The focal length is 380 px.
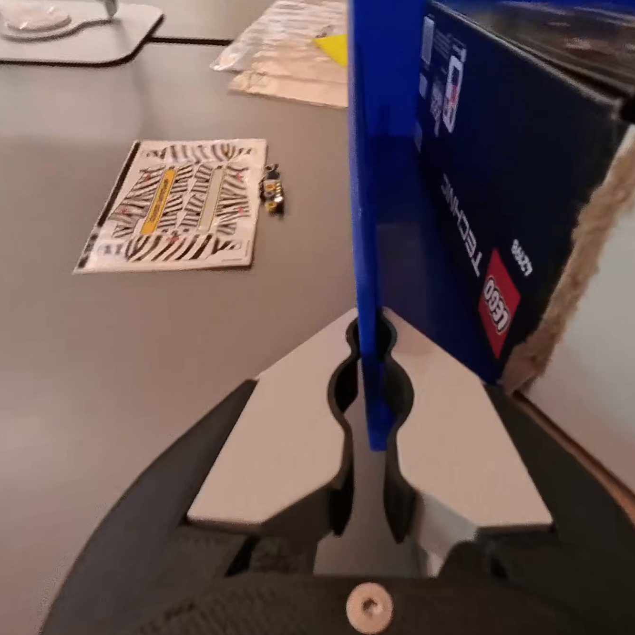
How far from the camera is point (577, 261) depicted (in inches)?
4.57

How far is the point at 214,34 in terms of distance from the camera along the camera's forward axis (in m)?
0.486

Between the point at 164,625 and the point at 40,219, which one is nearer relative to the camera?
the point at 164,625

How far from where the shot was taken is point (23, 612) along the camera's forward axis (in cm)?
14.9

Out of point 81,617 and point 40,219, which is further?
point 40,219

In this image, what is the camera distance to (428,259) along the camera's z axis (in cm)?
23.8

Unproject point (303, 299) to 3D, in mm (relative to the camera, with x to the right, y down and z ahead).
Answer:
(-6, -10, 231)

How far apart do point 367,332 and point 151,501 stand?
0.222ft

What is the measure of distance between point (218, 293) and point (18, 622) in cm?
16.1

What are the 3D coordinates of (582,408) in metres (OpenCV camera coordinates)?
(0.113, 0.038, 0.145)

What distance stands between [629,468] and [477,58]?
0.189 metres

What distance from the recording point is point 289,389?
9.3 centimetres

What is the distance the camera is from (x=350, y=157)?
0.131 metres

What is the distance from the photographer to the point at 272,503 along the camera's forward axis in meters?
0.067

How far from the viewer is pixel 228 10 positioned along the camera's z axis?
0.535 meters

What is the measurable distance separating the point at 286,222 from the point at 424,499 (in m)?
0.235

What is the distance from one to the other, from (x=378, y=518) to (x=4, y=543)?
5.81 inches

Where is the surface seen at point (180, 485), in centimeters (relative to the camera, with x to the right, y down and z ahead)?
(-2.4, 3.1, 7.2)

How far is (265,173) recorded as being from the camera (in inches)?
12.20
